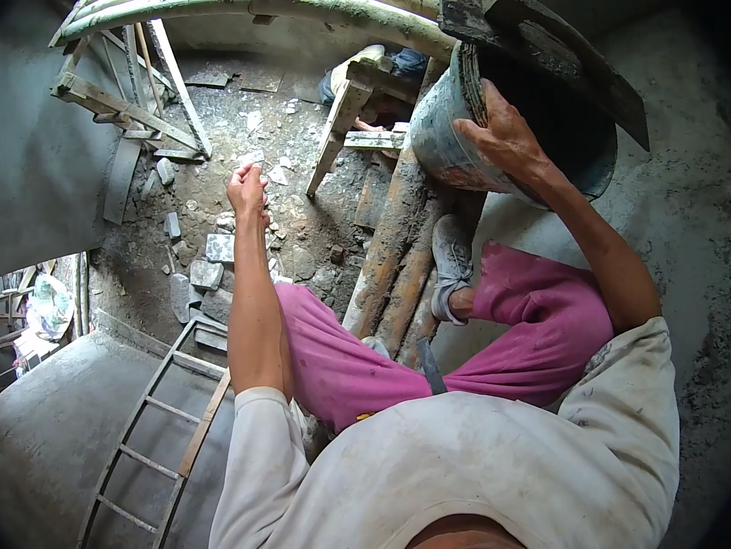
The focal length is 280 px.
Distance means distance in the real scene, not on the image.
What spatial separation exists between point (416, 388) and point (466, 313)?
0.833ft

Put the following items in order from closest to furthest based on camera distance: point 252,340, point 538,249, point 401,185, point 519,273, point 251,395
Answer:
point 251,395 → point 252,340 → point 519,273 → point 401,185 → point 538,249

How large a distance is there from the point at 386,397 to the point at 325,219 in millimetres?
1819

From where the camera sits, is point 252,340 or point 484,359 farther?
point 484,359

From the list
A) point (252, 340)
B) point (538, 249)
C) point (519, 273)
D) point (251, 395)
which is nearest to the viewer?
point (251, 395)

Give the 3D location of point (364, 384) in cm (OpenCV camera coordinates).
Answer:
(0.1, 16.2, 39.3)

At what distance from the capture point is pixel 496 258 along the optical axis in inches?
18.62

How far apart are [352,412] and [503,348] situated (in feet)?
0.832

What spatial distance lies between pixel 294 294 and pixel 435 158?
37.6 centimetres

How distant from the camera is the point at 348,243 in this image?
210.9 centimetres

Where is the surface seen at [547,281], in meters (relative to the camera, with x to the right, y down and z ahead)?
(0.243, 0.009, 0.317)

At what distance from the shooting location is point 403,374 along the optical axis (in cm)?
41.5

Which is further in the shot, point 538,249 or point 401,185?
point 538,249

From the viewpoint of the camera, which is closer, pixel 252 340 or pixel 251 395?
pixel 251 395

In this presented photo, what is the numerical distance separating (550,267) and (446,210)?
38.5 cm

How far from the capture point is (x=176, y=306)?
195.5 centimetres

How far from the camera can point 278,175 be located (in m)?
1.960

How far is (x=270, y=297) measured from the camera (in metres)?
0.348

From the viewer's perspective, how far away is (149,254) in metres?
1.983

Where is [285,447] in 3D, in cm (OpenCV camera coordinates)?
(-7.8, 17.4, 23.7)

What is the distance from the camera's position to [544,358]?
0.285 metres

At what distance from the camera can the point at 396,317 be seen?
71.9cm

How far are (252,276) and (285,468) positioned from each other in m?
0.239
